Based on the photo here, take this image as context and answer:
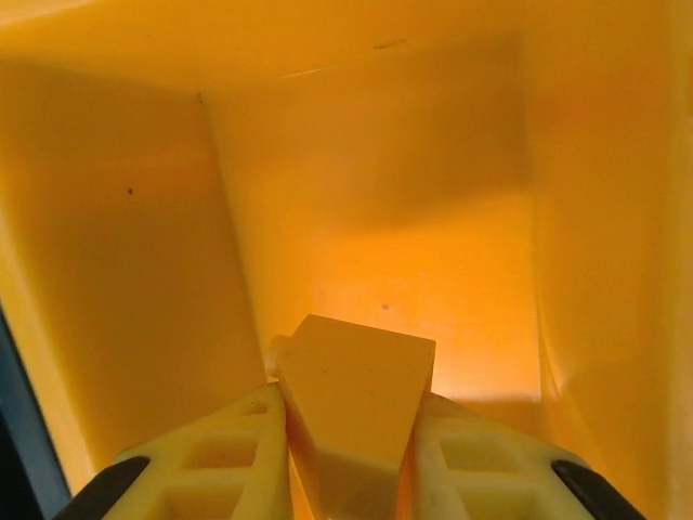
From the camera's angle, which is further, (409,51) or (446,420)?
(409,51)

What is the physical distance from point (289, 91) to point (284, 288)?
6.6 cm

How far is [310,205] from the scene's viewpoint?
14.1cm

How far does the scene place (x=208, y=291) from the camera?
141mm

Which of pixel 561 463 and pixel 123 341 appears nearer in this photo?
pixel 561 463

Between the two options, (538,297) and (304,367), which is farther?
(538,297)

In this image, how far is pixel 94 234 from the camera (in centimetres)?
10.7

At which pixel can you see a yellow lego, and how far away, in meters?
[358, 373], 0.083 meters

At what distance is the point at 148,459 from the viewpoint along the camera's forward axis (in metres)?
0.063

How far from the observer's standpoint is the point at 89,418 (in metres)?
0.104

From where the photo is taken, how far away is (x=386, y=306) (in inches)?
5.80

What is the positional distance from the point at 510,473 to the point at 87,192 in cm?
11.0

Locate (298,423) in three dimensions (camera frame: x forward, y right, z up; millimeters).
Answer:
(76, -8, -29)

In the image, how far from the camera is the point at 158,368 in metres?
0.122

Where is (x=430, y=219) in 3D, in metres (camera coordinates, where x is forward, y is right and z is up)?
(0.134, 0.027, 0.013)

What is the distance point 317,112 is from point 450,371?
0.318 ft

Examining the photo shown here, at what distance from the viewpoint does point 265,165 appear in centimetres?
14.1

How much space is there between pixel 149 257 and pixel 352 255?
62 millimetres
